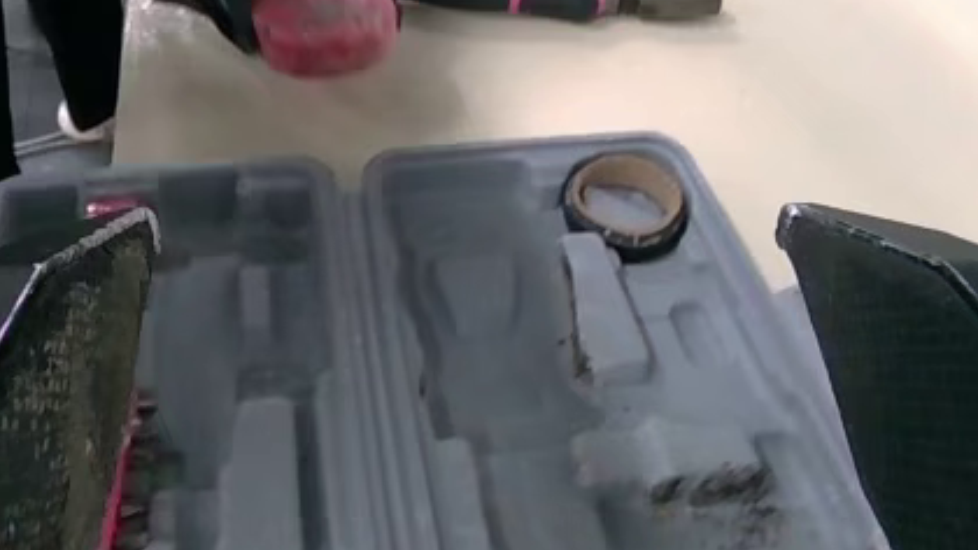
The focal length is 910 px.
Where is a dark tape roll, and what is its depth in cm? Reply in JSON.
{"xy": [606, 171], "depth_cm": 32.2}
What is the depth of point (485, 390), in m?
0.261
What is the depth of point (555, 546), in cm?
22.8
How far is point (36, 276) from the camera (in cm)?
7.0
